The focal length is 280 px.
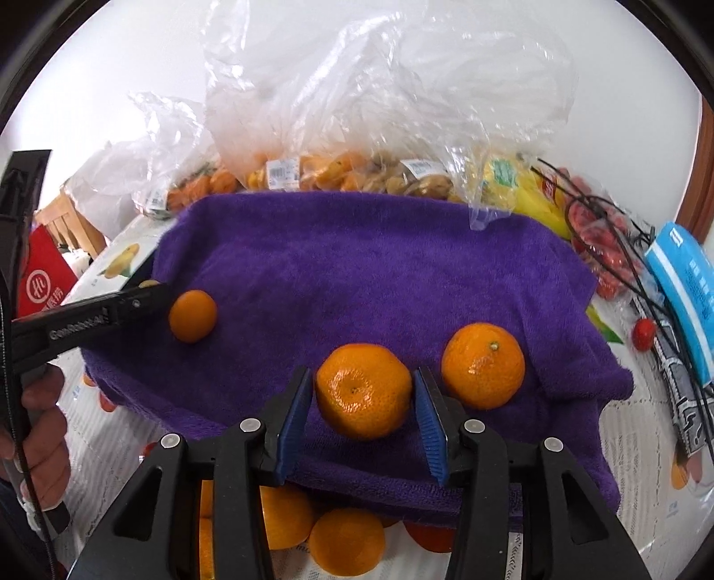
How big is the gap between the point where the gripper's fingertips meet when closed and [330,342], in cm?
4.2

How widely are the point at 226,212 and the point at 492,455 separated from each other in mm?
286

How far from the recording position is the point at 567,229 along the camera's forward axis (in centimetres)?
20.6

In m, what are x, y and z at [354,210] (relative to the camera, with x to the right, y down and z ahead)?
(-0.007, -0.079, 0.226)

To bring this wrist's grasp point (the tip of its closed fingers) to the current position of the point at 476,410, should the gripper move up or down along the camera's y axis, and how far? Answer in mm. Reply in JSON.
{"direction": "down", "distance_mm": 19}

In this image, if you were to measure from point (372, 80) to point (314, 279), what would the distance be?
0.561 feet

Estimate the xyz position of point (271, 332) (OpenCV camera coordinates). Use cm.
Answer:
(-5.9, 1.9, 17.0)

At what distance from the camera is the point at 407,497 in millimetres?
78

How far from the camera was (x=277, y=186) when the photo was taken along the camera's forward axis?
0.977ft

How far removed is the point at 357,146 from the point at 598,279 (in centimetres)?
26.4

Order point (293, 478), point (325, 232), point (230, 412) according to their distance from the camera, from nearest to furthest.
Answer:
point (293, 478) → point (230, 412) → point (325, 232)

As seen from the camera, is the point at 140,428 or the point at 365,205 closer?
the point at 140,428

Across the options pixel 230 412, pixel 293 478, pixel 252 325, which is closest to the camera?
pixel 293 478

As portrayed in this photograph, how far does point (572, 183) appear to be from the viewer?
9.36 inches

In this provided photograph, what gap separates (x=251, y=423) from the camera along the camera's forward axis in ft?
0.244

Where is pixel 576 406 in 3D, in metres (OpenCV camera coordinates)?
(0.103, 0.049, 0.096)

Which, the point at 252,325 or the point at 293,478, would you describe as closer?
the point at 293,478

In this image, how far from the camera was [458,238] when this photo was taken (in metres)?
0.208

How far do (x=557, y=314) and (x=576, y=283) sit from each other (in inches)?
2.29

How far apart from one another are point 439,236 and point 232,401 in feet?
0.629

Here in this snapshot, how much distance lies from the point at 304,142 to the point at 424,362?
0.802 ft

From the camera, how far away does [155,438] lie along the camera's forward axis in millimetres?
122

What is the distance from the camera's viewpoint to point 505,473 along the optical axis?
54 mm

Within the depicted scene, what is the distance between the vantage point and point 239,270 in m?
0.213

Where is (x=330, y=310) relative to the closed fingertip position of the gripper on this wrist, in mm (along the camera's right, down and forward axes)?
(-22, -32, 51)

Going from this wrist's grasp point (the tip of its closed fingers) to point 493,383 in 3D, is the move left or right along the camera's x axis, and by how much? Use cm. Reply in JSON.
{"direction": "right", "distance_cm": 5.7}

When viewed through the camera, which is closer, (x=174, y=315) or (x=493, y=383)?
(x=493, y=383)
